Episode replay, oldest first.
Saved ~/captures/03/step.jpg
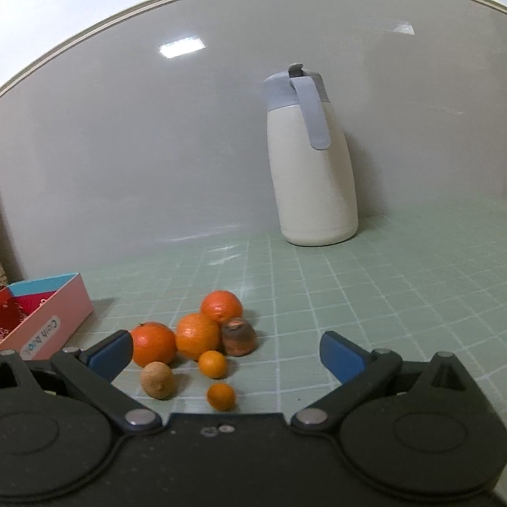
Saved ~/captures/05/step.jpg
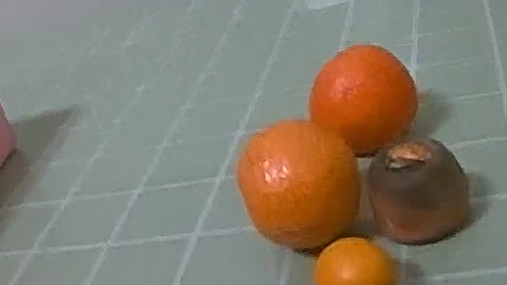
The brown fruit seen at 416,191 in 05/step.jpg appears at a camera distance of 19.1 cm.
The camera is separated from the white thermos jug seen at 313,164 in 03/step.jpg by 36.1 cm.
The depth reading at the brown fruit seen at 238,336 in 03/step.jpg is 22.1 cm.
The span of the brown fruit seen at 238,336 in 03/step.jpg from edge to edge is 2.8 cm.
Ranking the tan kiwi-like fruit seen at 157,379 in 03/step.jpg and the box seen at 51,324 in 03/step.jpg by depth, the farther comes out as the box.
